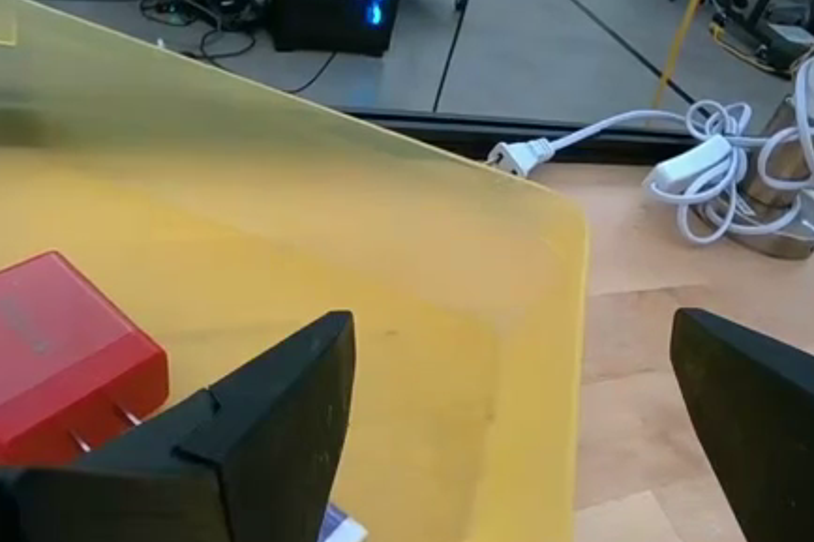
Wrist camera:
Input: Horizontally in the image, is the red block at (44,364) on the left or the right of the yellow tray at (252,214)?
Output: Left.
Input: In the image, should the red block at (44,364) move up or down to reach the yellow tray at (252,214)?
Output: Up.
Input: The red block at (44,364) is fixed in place. Closer to the camera or farther from it: which way does the yellow tray at (252,214) have to go to reach it?
Output: Closer.
